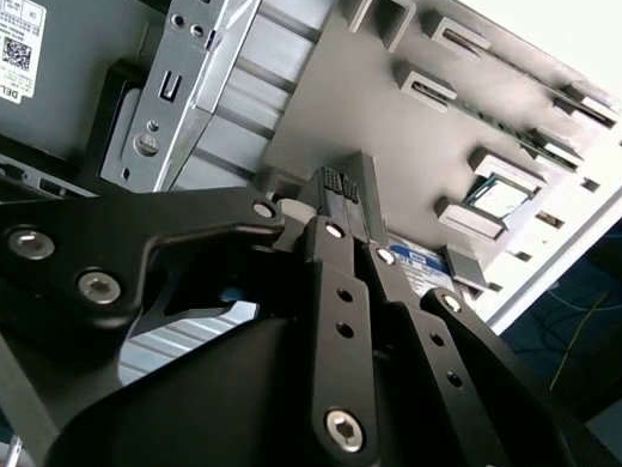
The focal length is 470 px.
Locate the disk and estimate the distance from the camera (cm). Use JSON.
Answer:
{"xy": [418, 260], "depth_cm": 37.8}

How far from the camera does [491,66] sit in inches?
12.70

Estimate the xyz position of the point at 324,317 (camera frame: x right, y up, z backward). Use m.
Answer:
(0.002, -0.015, -0.086)

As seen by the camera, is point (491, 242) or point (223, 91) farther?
point (491, 242)

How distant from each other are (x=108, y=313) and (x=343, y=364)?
37 mm

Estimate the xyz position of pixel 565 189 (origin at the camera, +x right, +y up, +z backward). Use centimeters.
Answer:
(20.4, 3.5, -38.1)

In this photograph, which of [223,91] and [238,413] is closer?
[238,413]

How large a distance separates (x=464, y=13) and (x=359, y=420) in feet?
1.006

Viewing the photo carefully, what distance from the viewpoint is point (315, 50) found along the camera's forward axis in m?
0.322

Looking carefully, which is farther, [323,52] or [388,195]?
[388,195]

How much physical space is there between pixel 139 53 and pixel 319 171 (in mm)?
84

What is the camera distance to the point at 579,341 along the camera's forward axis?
1561 mm

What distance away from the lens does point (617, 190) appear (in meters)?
0.380

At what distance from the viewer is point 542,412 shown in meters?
0.093

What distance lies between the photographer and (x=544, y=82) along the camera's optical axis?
0.322m

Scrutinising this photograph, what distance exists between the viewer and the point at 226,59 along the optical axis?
321 mm

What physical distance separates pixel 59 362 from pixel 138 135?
0.130m

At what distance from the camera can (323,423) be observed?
64 millimetres
